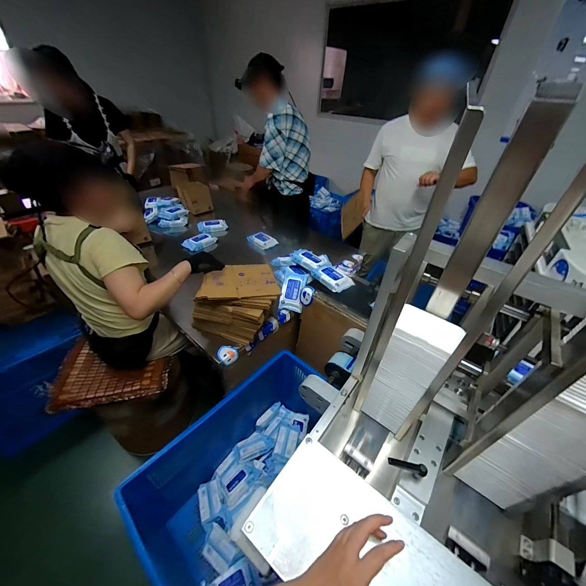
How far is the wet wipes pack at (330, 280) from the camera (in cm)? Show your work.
Edges: (317, 267), (347, 289)
Physical span ≈ 16.0 cm
Span in the image = √((347 − 317)² + (289 − 267)²) = 37 px
Focal length ≈ 260 px
Depth = focal length × physical span / span in the image = 260 × 16.0 / 37 = 112.4 cm
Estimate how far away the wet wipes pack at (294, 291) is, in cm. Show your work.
Edges: (296, 273), (289, 310)
Physical span ≈ 17.0 cm
Span in the image = √((296 − 289)² + (310 − 273)²) = 38 px
Depth = focal length × physical span / span in the image = 260 × 17.0 / 38 = 116.3 cm
